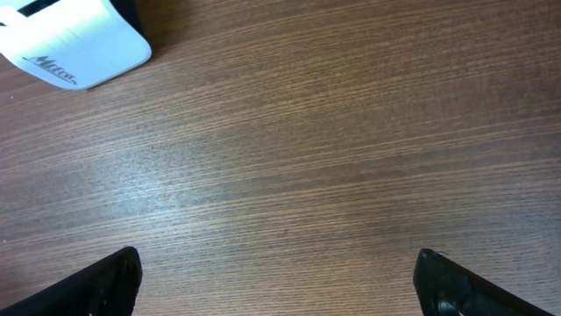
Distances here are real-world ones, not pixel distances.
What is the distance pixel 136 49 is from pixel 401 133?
209 mm

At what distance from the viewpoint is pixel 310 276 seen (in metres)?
0.202

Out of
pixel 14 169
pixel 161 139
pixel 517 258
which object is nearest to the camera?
pixel 517 258

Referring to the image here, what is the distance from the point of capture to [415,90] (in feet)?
0.650

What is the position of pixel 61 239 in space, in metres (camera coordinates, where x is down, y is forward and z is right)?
(0.070, 0.241, -0.185)

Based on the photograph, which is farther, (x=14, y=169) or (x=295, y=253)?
(x=14, y=169)

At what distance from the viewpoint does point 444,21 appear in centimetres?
19.8

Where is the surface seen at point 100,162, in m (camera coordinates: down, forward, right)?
(0.005, 0.240, -0.151)

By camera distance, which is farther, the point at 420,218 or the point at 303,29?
the point at 303,29

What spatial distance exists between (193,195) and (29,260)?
164mm

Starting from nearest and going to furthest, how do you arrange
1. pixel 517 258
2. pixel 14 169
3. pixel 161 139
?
pixel 517 258 < pixel 161 139 < pixel 14 169

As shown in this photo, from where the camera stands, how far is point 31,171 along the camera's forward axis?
0.252m

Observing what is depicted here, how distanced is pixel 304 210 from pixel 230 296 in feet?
0.281

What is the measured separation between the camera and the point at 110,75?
0.237 metres

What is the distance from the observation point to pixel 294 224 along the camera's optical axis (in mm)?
207

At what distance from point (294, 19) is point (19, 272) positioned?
1.038ft

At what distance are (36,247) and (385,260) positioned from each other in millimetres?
289

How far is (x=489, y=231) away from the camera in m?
0.183

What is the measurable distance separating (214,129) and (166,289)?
0.130m

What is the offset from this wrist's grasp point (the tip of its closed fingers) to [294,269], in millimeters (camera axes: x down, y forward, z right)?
(46, 109, 13)

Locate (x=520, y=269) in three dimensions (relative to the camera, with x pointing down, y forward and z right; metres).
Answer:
(0.072, 0.179, 0.154)

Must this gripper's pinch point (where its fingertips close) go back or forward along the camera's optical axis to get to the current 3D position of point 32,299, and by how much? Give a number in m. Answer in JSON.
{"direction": "back", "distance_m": 0.034}

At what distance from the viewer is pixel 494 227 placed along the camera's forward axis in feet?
0.600

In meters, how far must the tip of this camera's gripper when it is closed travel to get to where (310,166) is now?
0.119

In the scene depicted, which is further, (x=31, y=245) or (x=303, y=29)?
(x=31, y=245)

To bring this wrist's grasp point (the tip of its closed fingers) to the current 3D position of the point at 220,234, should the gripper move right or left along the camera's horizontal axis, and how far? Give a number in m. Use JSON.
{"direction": "left", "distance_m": 0.043}

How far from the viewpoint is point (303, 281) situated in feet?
0.664
